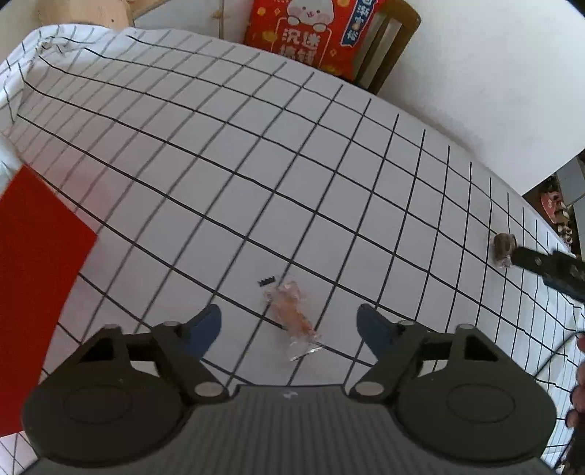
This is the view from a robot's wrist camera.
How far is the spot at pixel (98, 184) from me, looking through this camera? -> 19.9 cm
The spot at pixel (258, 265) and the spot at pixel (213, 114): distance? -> 15.9 cm
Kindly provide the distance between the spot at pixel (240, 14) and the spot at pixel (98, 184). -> 68.2 cm
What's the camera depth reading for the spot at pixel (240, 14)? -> 55.0 cm
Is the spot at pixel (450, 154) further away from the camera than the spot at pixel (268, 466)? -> yes
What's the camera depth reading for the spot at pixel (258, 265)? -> 20.1 cm
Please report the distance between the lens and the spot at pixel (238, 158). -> 22.9 cm
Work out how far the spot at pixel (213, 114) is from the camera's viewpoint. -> 24.2 cm
